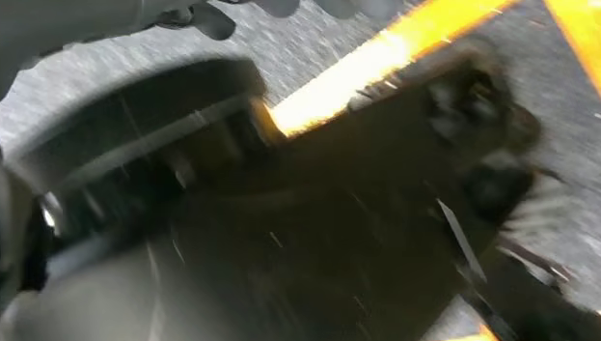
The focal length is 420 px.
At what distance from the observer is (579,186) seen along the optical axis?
1.394 ft

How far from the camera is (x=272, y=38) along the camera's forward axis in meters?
0.488

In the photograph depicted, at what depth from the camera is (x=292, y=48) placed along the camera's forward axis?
1.583 ft

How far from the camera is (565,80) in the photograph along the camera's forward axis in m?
0.405
